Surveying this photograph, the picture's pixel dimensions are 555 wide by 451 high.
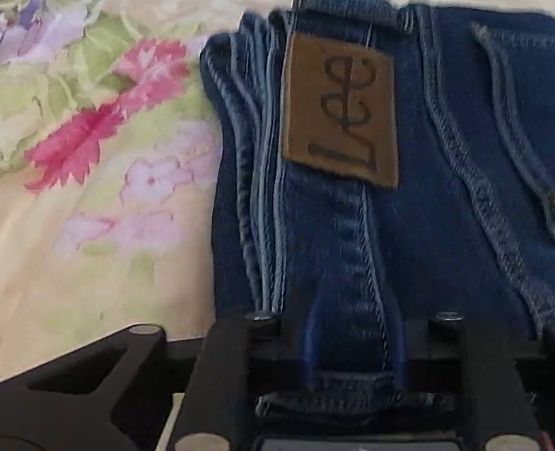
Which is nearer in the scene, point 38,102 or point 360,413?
point 360,413

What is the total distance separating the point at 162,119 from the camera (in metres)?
0.250

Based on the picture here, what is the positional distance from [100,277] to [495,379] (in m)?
0.159

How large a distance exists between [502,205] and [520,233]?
1.6 cm

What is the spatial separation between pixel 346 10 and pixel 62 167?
0.159 metres

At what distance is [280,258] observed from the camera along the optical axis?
18.9cm

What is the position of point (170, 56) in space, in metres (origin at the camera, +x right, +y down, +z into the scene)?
(-0.064, -0.095, 0.289)

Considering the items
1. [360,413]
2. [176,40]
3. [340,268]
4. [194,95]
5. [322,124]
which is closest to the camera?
[360,413]

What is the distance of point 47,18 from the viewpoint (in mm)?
317

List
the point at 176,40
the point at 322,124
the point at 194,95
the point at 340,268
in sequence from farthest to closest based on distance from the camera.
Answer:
the point at 176,40, the point at 194,95, the point at 322,124, the point at 340,268

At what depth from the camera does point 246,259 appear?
0.630 ft

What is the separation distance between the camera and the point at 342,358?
0.561 feet

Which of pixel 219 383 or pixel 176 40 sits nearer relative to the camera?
pixel 219 383

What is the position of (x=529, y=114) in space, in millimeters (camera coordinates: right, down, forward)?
(128, -56, 243)

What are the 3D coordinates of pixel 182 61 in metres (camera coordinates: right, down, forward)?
(-0.055, -0.090, 0.282)

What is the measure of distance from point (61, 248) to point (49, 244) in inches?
0.49

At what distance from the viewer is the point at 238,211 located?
202 mm

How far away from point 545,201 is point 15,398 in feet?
0.693

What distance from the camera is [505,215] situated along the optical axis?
0.202 meters

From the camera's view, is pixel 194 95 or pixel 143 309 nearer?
pixel 143 309

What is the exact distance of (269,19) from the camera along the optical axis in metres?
0.244

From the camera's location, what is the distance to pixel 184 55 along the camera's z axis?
0.941 ft

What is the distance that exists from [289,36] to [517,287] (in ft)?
0.490
